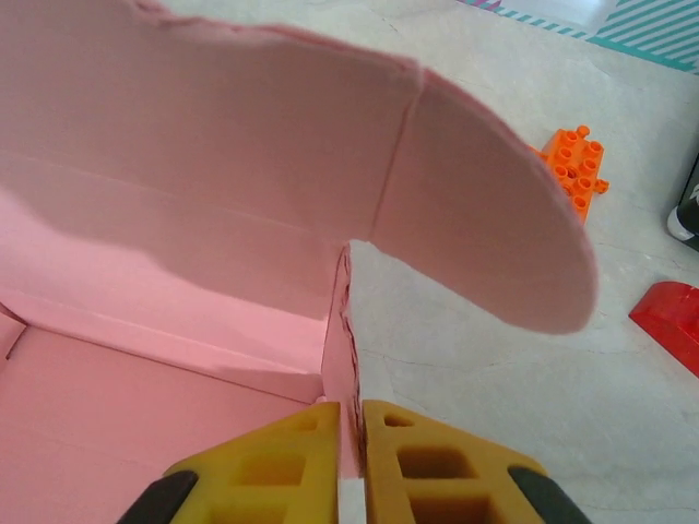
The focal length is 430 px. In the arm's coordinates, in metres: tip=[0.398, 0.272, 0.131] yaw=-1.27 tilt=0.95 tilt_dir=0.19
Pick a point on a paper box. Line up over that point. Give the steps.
Paper box: pixel (142, 370)
Where the gripper would land: (315, 458)
Gap right in the image: about -0.082 m
Gap up in the image: about 0.038 m
Image right, in the arm's axes = (cos(yaw), sin(yaw)) = (cos(-1.27), sin(-1.27)) = (0.296, -0.955)
Image up, in the arm's axes = (-sin(yaw), cos(yaw)) = (0.955, 0.296)
Move = gap right * image right + gap up * image up = -0.082 * (0.296, -0.955) + 0.038 * (0.955, 0.296) = (0.012, 0.090) m
Target = tip + move = (0.398, 0.272) + (0.012, 0.090) = (0.410, 0.362) m
Length of the move = sqrt(0.012^2 + 0.090^2) = 0.091 m
Lined up before the move (within 0.02 m)? 0.091 >= 0.02, so no
